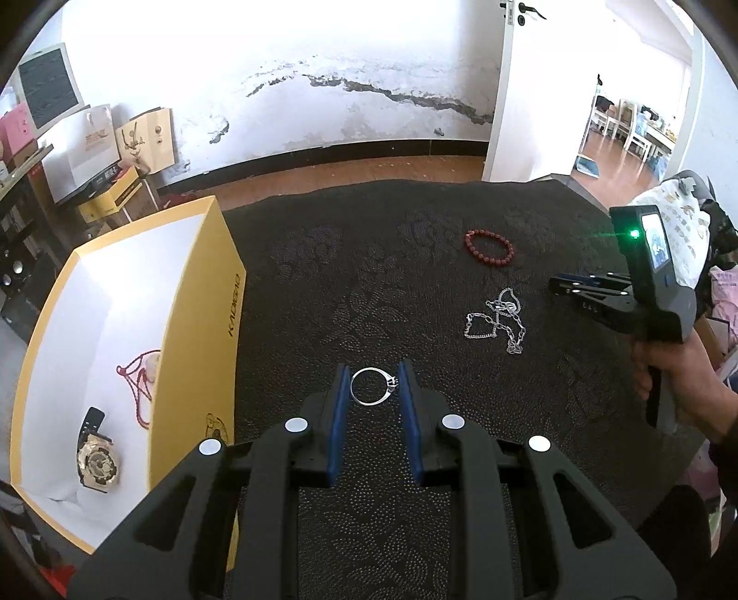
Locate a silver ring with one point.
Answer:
(371, 387)

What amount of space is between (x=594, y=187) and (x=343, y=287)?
7.304 ft

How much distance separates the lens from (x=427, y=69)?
43.73 inches

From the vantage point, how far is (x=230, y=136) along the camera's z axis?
119.6 cm

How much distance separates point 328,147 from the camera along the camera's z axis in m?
1.39

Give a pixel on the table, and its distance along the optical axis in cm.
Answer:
(322, 286), 29.8 cm

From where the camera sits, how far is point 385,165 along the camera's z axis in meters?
1.43

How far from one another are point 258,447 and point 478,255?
0.31 metres

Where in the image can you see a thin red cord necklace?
(138,383)

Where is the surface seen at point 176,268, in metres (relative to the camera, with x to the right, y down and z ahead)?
(-0.230, -0.036, 0.277)

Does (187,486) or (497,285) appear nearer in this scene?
(187,486)

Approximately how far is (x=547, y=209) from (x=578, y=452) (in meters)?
0.39

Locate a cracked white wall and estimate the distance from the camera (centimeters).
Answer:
(322, 93), 114.3 centimeters

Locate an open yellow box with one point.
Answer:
(202,323)

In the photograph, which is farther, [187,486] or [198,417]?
[198,417]

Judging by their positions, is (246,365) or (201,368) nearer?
(201,368)

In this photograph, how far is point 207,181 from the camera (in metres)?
1.34

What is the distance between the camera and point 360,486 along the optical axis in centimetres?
17.7

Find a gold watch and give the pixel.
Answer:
(96, 464)

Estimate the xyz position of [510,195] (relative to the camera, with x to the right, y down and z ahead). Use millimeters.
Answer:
(244, -179, 425)

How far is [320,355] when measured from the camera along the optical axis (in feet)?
0.81

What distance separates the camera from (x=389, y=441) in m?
0.20

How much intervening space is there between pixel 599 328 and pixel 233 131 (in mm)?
1644
